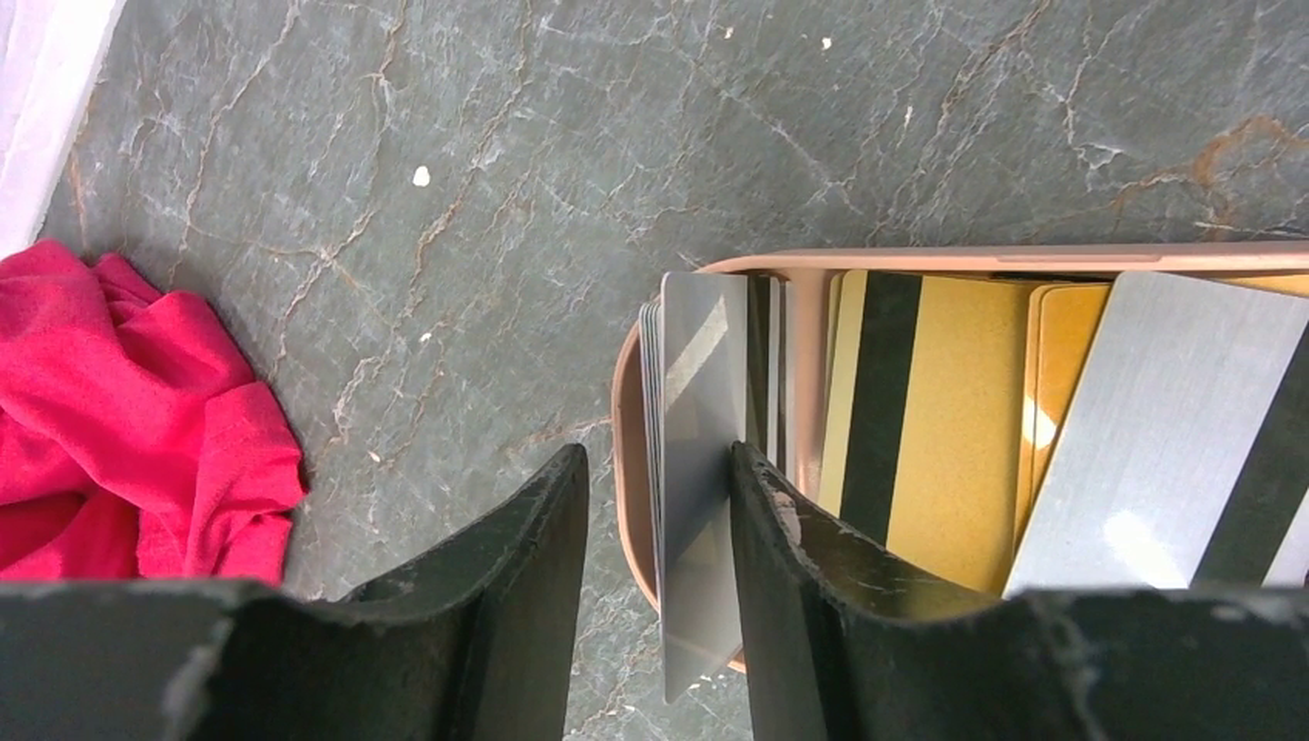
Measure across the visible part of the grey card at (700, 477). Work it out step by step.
True size ≈ 8.4 cm
Edge pixels: (698, 677), (704, 274)
Apparent size = sqrt((704 - 698)^2 + (677 - 274)^2) = 403 px
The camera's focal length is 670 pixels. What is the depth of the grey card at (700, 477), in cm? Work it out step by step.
Depth = focal length * true size / apparent size = 670 * 8.4 / 403 = 14.0 cm
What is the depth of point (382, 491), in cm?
26.6
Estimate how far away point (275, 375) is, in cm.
27.6
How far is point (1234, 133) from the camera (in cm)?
13.7
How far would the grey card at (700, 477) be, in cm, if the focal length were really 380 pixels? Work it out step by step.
Depth = focal length * true size / apparent size = 380 * 8.4 / 403 = 7.9 cm
